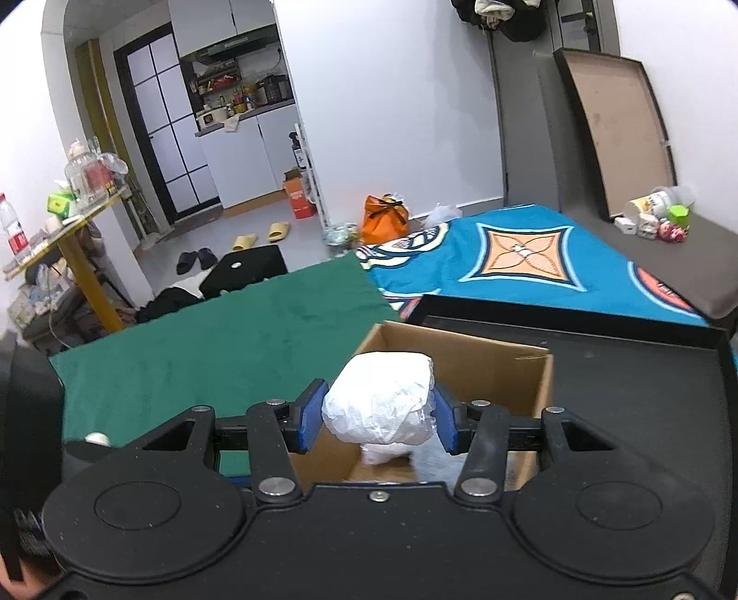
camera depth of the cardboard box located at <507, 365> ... 10.0 in
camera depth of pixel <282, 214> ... 85.2 in
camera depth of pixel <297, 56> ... 42.1 in
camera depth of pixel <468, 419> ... 3.7 in
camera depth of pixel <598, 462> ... 2.2 in
